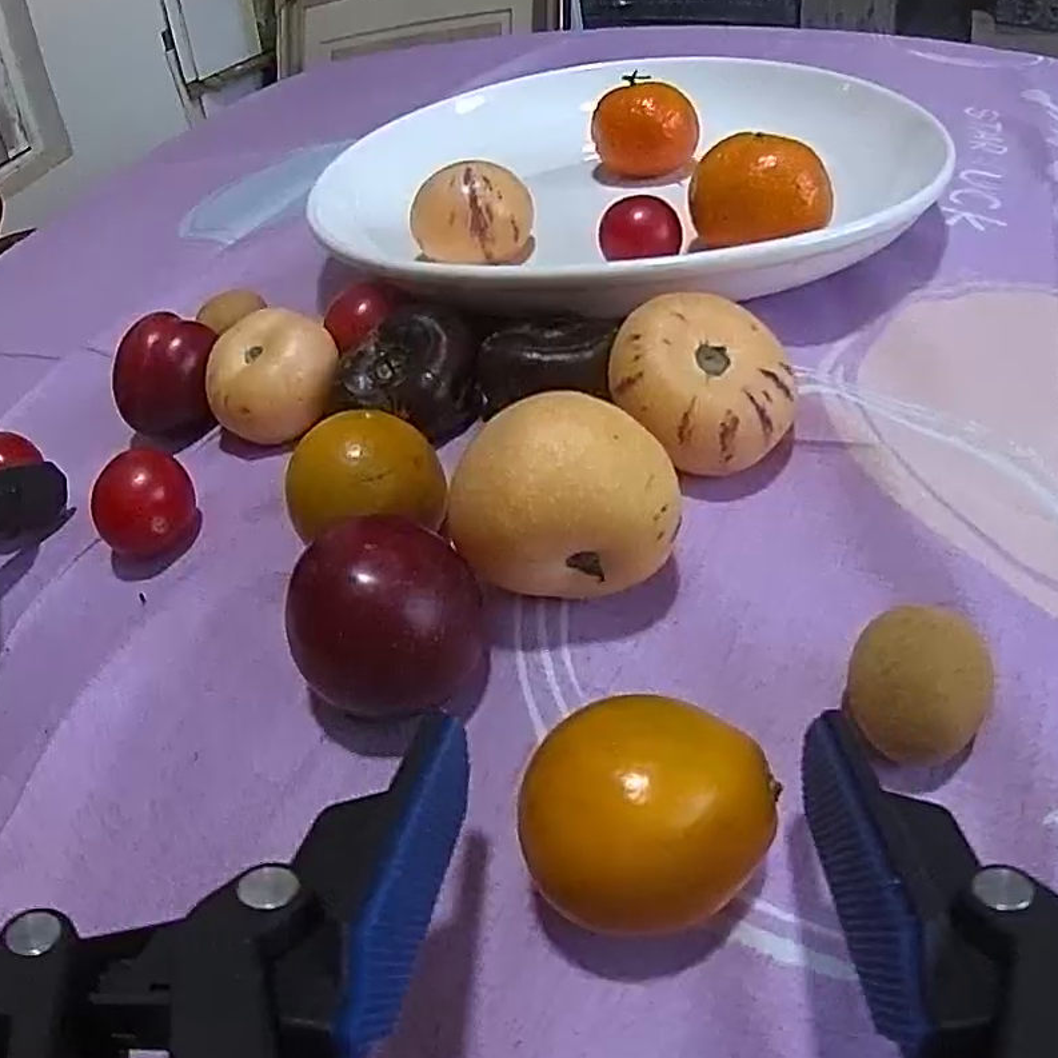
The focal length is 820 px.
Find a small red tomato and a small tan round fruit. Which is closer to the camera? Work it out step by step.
Small red tomato: pixel (144, 502), depth ~ 19.4 cm
Small tan round fruit: pixel (566, 502), depth ~ 15.5 cm
Comparison: 15.5 < 19.4
Answer: small tan round fruit
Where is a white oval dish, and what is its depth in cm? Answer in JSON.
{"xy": [885, 152], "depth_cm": 31.2}
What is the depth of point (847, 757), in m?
0.105
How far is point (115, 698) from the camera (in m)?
0.172
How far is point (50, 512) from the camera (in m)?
0.215
